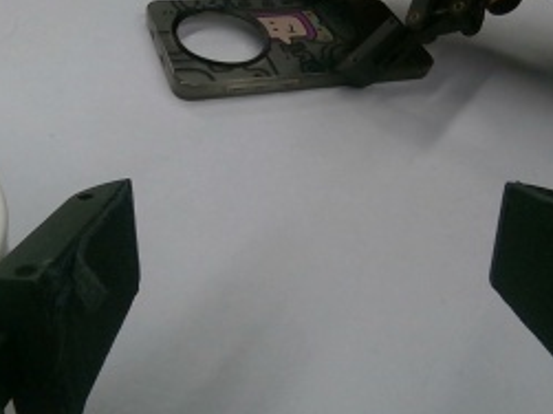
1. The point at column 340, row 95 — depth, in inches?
about 10.7 inches
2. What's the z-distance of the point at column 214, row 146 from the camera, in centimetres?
about 22.8 centimetres
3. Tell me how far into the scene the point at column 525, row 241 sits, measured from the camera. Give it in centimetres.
about 9.5 centimetres
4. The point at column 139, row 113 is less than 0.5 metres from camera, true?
yes
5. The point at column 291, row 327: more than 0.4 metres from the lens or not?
no
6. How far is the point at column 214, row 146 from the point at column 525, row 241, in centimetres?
about 15.8 centimetres
